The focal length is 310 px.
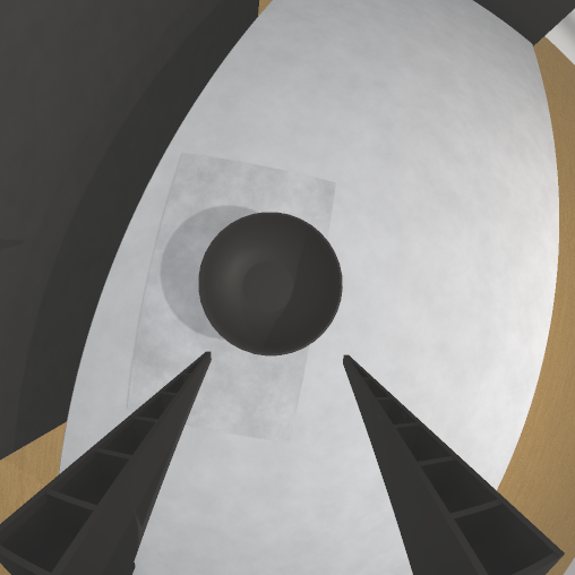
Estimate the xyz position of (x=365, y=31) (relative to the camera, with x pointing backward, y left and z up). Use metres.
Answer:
(-0.538, -0.186, 0.602)

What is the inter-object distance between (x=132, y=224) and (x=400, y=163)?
0.465m

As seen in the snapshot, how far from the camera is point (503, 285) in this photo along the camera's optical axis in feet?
1.688

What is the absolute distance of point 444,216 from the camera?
0.507 m

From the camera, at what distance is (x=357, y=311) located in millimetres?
466

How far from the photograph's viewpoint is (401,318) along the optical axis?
0.475m

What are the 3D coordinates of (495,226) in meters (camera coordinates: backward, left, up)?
(-0.525, -0.422, 0.124)

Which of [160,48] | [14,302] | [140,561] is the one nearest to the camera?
[140,561]

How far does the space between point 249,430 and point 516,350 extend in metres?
0.541

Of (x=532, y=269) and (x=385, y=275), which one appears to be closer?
(x=385, y=275)

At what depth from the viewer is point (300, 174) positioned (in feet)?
1.551

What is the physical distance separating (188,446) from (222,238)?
31.2 cm

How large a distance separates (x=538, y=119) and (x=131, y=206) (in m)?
1.320

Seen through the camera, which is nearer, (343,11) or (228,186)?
(228,186)

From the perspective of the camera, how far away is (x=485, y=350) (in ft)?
1.624

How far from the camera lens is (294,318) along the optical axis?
43.7 cm

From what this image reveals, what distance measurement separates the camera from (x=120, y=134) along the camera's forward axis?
0.676 meters

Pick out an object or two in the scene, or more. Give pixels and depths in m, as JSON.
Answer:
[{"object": "bowl", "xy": [269, 283], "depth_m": 0.445}]
